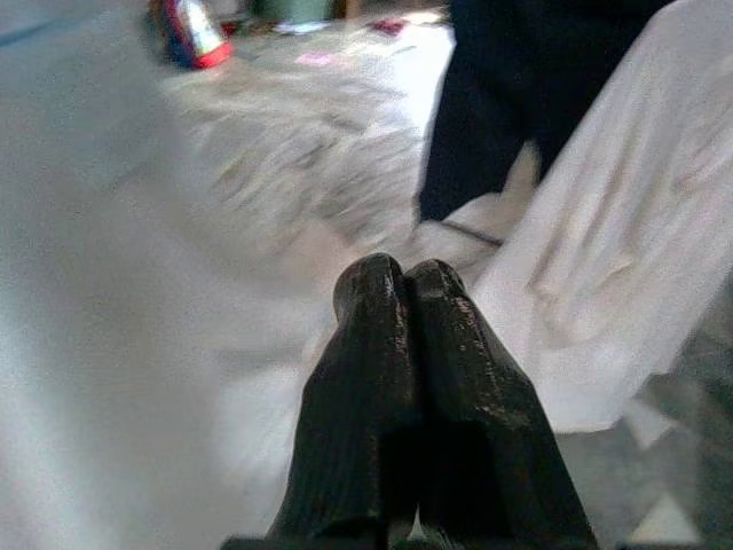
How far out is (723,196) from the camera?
562mm

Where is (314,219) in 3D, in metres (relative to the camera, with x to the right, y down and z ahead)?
(-0.132, -0.129, 1.177)

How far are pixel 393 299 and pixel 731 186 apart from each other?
65.8cm

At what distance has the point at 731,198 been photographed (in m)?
0.564

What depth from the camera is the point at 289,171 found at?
4.351 feet

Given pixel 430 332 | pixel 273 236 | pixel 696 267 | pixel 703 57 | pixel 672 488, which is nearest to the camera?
pixel 430 332

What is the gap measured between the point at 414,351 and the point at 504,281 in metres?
0.565

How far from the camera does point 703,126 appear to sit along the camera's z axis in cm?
49.8

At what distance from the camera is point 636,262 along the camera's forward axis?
0.589 m

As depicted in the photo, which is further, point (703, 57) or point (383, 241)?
point (383, 241)

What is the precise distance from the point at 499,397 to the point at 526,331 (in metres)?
0.608

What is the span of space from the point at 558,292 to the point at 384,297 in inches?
21.35

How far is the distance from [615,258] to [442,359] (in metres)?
0.586

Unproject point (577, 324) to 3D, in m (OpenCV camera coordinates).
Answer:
(0.286, 0.074, 0.626)

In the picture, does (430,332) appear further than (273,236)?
No

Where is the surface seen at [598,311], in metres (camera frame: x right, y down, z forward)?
(0.315, 0.055, 0.629)

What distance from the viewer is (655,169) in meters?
0.504

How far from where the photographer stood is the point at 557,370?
2.295 feet

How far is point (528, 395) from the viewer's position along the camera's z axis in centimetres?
6.2

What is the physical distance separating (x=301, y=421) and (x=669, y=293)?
705 mm

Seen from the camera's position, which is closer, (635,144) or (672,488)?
(635,144)

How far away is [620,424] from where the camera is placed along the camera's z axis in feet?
2.800

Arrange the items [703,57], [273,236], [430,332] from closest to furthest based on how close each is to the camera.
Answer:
[430,332]
[703,57]
[273,236]
